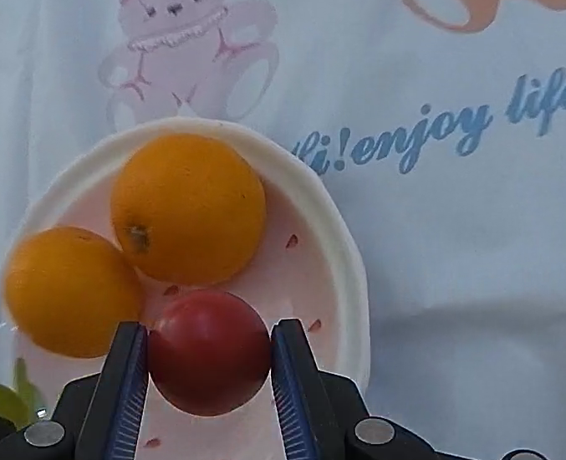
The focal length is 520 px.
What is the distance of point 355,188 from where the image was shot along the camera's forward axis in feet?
0.673

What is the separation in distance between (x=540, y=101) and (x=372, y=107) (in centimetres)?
7.0

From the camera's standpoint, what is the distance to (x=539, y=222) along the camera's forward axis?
170 mm

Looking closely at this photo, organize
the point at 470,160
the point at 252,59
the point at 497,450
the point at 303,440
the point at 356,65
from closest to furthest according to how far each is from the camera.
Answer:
the point at 303,440 → the point at 497,450 → the point at 470,160 → the point at 356,65 → the point at 252,59

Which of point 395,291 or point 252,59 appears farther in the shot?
point 252,59

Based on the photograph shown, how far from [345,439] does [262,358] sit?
1.70 inches

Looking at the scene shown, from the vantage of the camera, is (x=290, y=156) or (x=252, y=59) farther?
(x=252, y=59)

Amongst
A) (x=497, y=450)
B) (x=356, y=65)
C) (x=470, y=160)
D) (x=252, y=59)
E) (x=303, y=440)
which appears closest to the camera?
(x=303, y=440)

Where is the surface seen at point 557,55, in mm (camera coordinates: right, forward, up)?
(112, 178, 67)

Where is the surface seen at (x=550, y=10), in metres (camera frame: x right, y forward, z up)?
(0.115, 0.182, 0.089)

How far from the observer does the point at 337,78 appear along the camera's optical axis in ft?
0.709

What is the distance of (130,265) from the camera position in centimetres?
21.6

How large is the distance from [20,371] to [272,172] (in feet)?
0.540

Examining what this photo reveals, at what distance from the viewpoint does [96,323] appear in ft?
0.655

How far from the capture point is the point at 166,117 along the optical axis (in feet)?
0.832

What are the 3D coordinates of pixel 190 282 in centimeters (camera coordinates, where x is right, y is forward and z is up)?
(-3.7, 20.2, -2.1)

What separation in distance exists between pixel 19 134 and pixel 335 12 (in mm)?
200

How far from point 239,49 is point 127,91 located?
6.9 centimetres

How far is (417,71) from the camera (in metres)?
0.201

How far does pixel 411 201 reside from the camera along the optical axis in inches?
7.62

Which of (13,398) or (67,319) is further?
(67,319)

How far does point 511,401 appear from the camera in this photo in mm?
161

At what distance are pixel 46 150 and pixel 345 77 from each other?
175 millimetres
